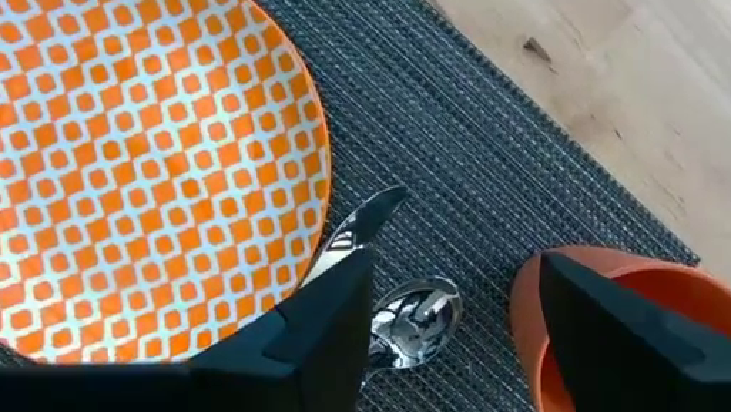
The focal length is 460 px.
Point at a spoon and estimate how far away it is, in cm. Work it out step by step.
Pixel: (415, 322)
Opposite edges: (395, 289), (419, 363)
Size in pixels = sqrt((419 - 395)**2 + (363 - 289)**2) = 78 px
True size ~ 4.4 cm
Distance from the camera = focal length * true size / size in pixels = 460 * 4.4 / 78 = 25.9 cm
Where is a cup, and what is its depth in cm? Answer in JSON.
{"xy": [701, 302], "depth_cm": 16.4}
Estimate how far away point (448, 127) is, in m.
0.253
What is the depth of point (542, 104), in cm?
25.4
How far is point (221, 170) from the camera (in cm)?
24.6
